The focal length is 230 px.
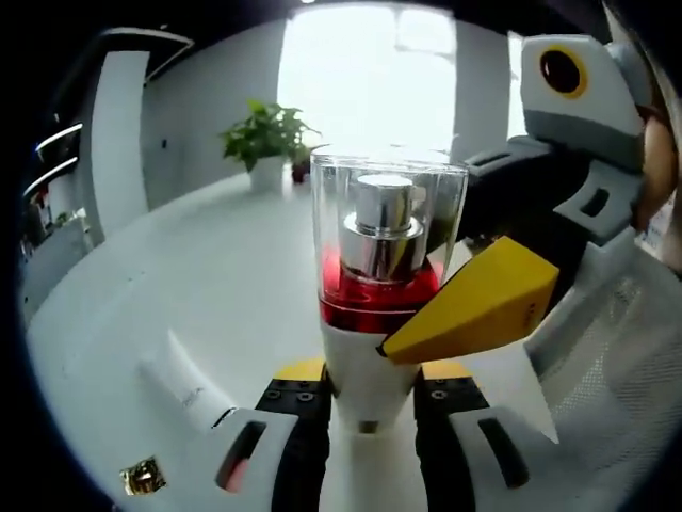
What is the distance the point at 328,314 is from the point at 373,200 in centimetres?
3.8

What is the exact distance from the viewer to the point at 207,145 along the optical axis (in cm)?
178.9

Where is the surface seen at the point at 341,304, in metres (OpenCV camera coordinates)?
(-0.006, 0.012, 0.065)

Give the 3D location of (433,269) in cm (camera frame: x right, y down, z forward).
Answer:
(2.0, 0.2, 6.3)

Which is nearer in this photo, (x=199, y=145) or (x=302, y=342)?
(x=302, y=342)

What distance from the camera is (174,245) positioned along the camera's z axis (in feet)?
1.196

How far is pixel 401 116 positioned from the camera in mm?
1732

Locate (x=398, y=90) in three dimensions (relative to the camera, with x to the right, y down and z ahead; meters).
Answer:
(0.319, -1.561, 1.596)

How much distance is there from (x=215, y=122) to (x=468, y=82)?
8.395ft

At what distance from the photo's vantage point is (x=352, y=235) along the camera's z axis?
57 mm

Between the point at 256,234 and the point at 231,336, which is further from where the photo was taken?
the point at 256,234

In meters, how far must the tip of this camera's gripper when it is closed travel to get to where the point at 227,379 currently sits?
0.130

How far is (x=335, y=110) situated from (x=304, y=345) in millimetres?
2144

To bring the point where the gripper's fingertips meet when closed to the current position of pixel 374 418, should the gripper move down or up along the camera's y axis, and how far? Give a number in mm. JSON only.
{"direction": "down", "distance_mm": 25}

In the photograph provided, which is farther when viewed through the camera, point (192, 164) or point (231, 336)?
point (192, 164)

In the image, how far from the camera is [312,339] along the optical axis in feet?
0.675

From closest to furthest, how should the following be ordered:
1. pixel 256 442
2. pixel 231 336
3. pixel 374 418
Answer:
pixel 256 442 < pixel 374 418 < pixel 231 336

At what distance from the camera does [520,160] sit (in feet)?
0.266

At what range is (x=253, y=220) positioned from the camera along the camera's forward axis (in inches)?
19.02

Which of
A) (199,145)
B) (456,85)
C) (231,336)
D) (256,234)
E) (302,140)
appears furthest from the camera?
(199,145)

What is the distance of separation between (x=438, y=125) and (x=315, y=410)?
2.233m

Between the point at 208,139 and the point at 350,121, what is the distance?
156.0 centimetres

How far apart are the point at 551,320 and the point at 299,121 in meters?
0.921

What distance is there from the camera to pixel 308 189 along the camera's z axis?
0.755 metres

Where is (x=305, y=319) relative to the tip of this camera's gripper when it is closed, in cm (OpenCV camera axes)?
(-5.8, 0.9, 10.4)

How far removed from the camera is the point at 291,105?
1.701m

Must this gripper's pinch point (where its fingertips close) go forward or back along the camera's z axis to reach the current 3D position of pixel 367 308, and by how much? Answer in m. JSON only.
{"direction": "back", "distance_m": 0.061}
